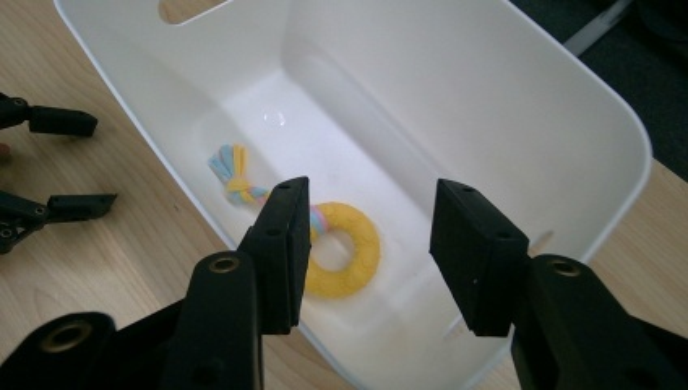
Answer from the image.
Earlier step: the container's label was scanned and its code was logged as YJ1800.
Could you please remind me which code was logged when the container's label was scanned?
The code logged for the container was YJ1800.

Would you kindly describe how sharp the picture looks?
The picture looks slightly soft, but the main objects are still easy to make out.

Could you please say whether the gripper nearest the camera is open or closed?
The gripper nearest the camera is open, with a clear gap between its fingers.

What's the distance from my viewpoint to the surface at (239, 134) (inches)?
The surface at (239, 134) sits 11.8 inches from the camera.

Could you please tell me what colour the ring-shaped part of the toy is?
The ring-shaped part is yellow.

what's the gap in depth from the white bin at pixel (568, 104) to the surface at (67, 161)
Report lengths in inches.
In this image, the surface at (67, 161) is behind the white bin at pixel (568, 104) by roughly 3.2 inches.

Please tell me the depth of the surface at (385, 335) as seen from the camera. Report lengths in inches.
In this image, the depth of the surface at (385, 335) is roughly 10.2 inches.

